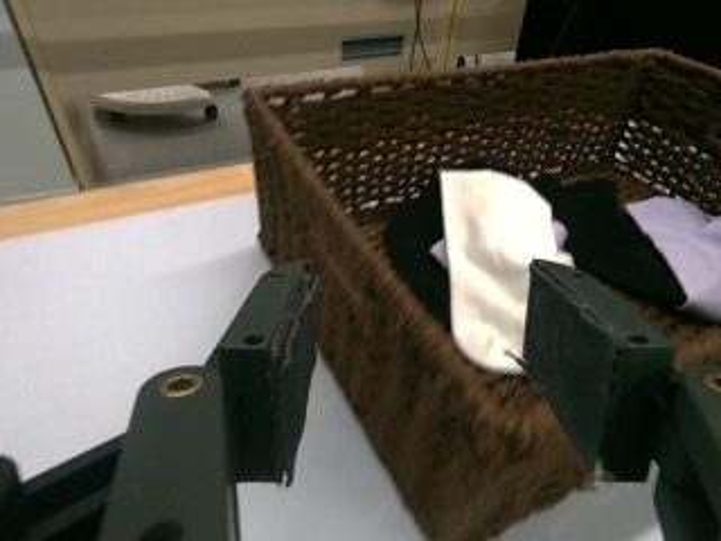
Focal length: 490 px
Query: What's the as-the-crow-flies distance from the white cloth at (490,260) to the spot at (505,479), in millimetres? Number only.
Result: 183
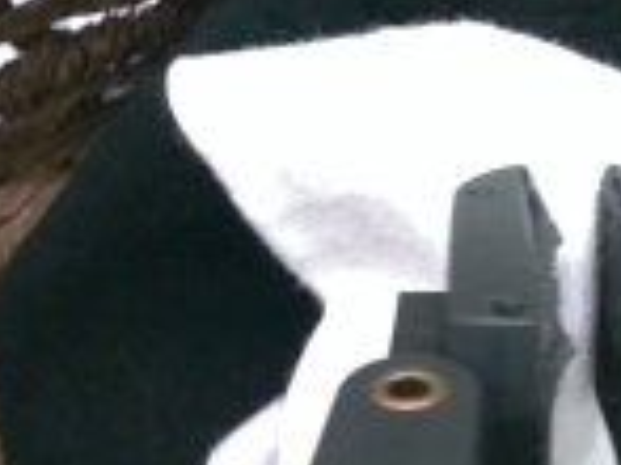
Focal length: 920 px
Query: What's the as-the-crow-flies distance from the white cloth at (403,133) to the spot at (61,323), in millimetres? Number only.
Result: 64
